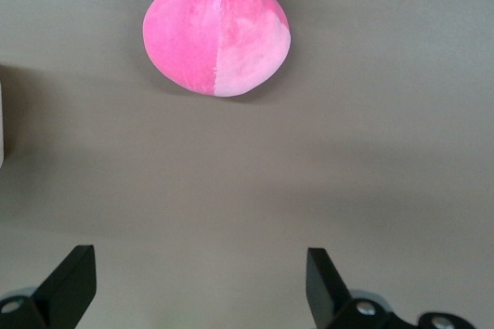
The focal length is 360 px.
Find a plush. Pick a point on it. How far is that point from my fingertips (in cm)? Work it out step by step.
Where the fingertips would meet: at (205, 256), depth ≈ 16.4 cm
Plush: at (214, 27), depth ≈ 38.5 cm
Forward = object depth - fingertip depth = 38.5 - 16.4 = 22.1 cm
Right of the fingertips ≈ -0.4 cm
Down from the fingertips ≈ -16.5 cm
Total distance = √(forward² + right² + down²) = √(22.1² + (-0.4)² + (-16.5)²) = 27.6 cm
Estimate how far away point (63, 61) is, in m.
0.543
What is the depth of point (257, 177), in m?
0.577
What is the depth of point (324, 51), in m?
0.532
